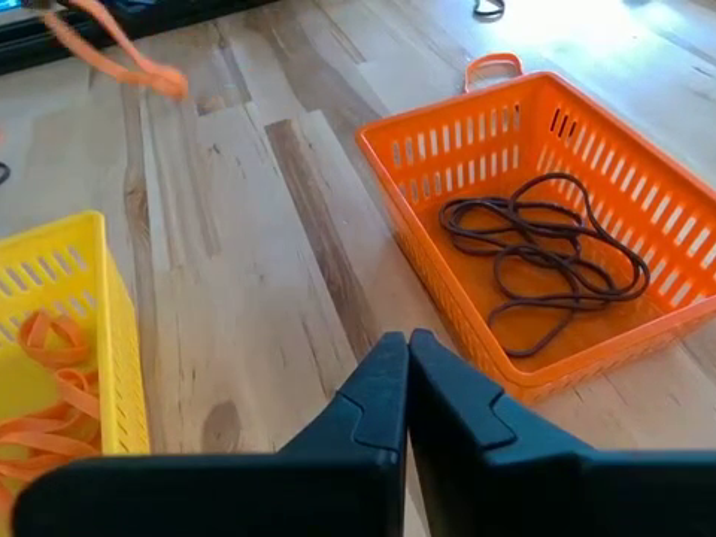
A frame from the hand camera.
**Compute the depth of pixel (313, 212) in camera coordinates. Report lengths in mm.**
289 millimeters

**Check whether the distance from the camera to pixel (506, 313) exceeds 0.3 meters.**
nope

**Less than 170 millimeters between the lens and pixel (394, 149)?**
nope

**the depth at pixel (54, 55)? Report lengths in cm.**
47.2 centimeters

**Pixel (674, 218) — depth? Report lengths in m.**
0.199 meters

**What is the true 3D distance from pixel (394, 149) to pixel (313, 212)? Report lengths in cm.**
6.6 centimeters

